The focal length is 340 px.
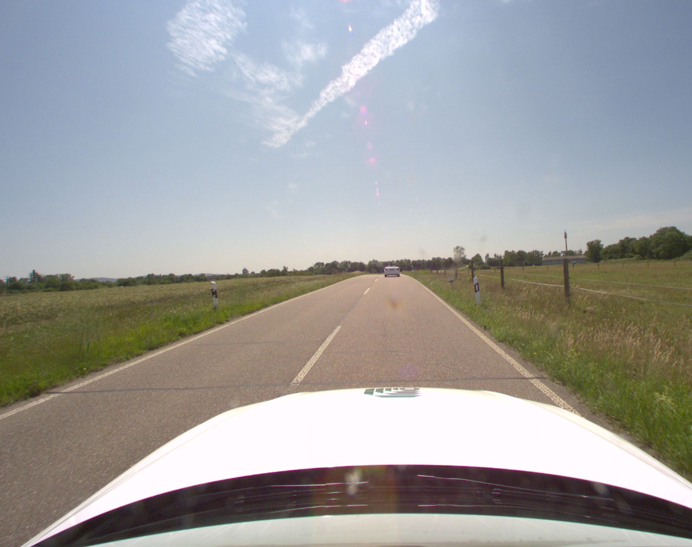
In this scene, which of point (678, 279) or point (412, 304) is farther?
point (678, 279)

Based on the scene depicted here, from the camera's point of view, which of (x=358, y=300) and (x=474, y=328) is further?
(x=358, y=300)

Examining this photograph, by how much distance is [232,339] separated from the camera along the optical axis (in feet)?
24.0

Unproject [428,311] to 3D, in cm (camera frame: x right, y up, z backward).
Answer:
(246, -112, -984)

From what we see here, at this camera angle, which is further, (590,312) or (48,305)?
(48,305)

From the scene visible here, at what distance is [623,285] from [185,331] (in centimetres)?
1478

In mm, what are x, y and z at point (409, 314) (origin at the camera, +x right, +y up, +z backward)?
(1780, -1124, -9248)

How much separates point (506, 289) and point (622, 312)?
5758 millimetres

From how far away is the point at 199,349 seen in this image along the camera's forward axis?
6715 millimetres

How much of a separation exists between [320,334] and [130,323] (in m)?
3.92

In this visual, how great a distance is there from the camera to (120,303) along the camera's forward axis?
16113 mm

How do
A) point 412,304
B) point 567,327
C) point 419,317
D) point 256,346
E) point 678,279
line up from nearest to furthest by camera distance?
1. point 567,327
2. point 256,346
3. point 419,317
4. point 412,304
5. point 678,279

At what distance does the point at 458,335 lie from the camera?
6.57 meters

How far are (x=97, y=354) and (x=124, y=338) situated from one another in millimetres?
845

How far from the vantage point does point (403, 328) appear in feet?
24.3

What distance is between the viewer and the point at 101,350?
254 inches

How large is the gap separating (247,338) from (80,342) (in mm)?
3283

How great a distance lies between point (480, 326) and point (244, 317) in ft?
21.9

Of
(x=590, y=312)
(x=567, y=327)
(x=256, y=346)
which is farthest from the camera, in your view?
(x=590, y=312)

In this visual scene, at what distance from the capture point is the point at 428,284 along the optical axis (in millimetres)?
19658

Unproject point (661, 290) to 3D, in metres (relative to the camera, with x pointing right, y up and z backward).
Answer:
(10.09, -0.54, -9.73)

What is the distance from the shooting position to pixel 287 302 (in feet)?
45.4

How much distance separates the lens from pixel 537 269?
114 feet
